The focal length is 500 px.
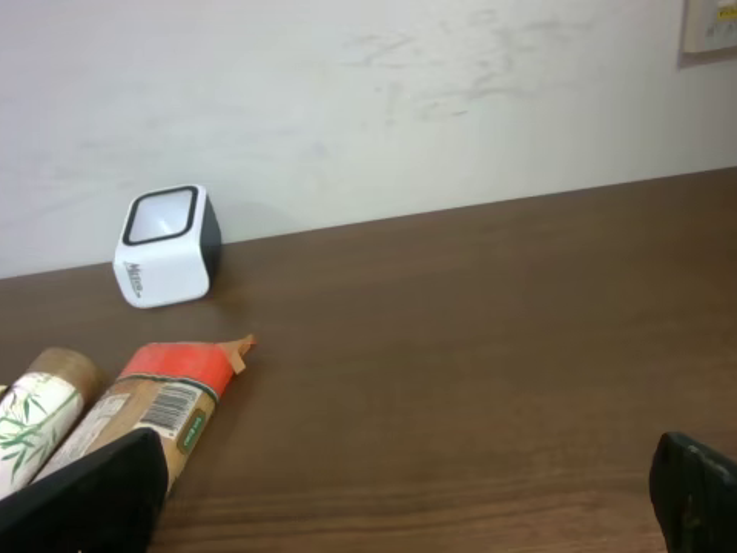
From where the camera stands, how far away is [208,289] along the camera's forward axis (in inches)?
21.60

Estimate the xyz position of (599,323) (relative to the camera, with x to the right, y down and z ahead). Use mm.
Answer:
(179, 36, 372)

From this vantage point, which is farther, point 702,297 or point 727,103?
point 727,103

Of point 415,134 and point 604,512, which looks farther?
point 415,134

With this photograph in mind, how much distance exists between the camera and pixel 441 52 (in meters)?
0.534

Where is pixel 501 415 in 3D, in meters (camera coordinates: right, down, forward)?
(0.085, 0.089, 0.314)

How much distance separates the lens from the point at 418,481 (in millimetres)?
285

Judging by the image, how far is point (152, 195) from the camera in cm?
58.9

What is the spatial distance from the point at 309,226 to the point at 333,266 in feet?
0.398

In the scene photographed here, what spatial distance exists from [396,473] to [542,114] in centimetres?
44.4

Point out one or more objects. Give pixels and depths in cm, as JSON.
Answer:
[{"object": "white scanner", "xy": [166, 248], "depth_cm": 51.6}, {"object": "table", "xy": [533, 338], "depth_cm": 37.4}, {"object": "orange packet", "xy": [151, 406], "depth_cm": 34.1}, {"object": "tube", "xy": [16, 427], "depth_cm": 34.4}]

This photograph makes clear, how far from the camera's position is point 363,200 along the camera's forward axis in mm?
623

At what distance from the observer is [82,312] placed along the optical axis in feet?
1.845

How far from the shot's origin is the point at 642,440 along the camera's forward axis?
0.904ft

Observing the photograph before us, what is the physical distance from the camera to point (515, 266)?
47.0 centimetres

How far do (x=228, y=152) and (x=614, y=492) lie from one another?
1.726ft

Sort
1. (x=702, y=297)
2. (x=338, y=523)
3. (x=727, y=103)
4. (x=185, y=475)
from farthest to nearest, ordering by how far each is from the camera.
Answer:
(x=727, y=103) → (x=702, y=297) → (x=185, y=475) → (x=338, y=523)

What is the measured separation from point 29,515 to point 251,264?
20.84 inches
